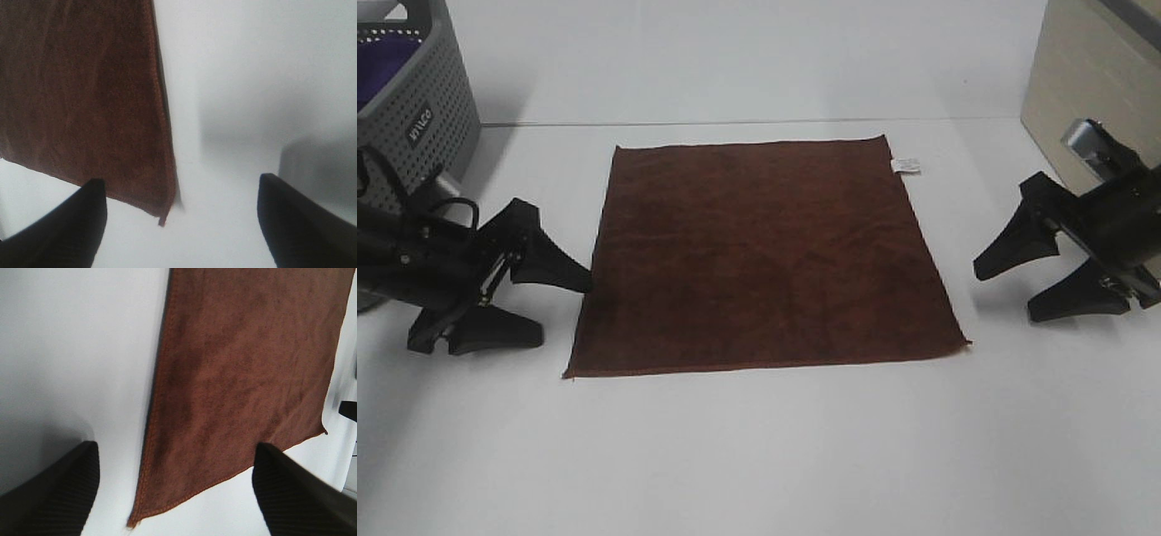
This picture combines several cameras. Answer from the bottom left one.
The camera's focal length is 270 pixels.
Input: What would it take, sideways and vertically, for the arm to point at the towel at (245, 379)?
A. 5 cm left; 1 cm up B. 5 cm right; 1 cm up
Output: B
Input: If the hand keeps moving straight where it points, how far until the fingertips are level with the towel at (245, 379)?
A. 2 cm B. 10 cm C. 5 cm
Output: B
